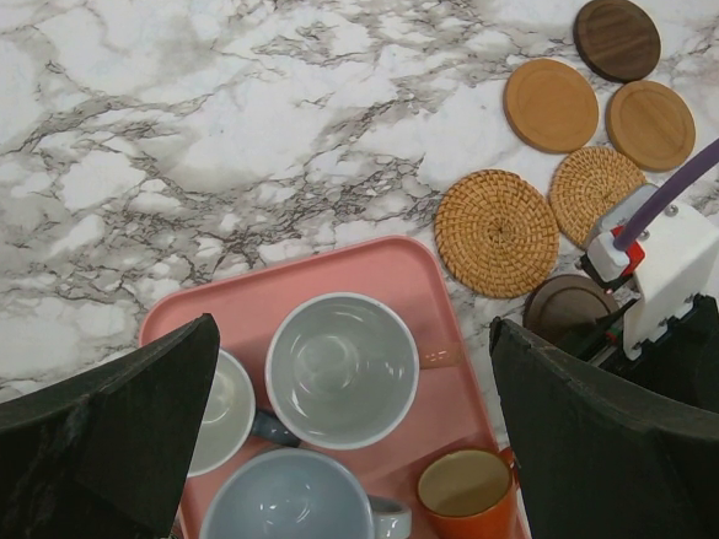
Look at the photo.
(1) Of the two, the point at column 318, row 327 and the point at column 481, row 106, which one is farther back?
Solution: The point at column 481, row 106.
(2) The point at column 199, row 521 is how far from the camera? I need it in m.
Solution: Its depth is about 0.318 m.
(3) Camera-to-point at column 613, row 380 range? I need it in m.
Solution: It's roughly 0.094 m from the lens.
(4) how far behind the point at column 108, row 484, depth-wise, is the point at column 683, row 235? I need it in m.
Solution: Depth difference is 0.130 m.
(5) Compute the depth of the point at column 36, row 427 in camera coordinates. I need it in m.
Solution: It's about 0.072 m away.
